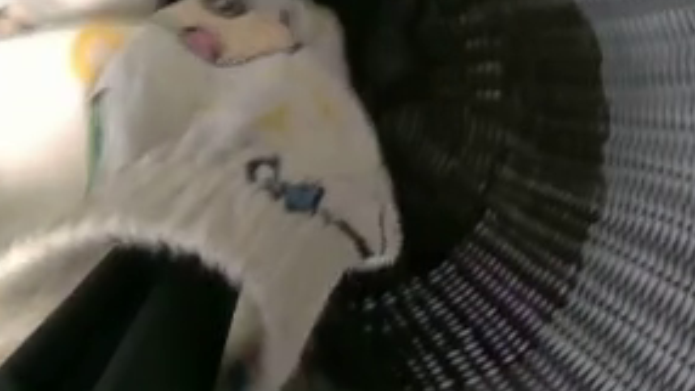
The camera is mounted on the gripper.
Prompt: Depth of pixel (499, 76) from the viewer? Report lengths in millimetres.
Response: I'd estimate 603 millimetres.

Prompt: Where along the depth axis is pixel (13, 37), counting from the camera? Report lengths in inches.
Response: I'd say 6 inches.

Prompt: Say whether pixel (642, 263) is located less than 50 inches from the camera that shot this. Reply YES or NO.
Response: YES

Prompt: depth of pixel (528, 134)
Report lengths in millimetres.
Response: About 600 millimetres from the camera.

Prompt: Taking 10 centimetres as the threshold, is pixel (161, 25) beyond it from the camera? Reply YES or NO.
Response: YES

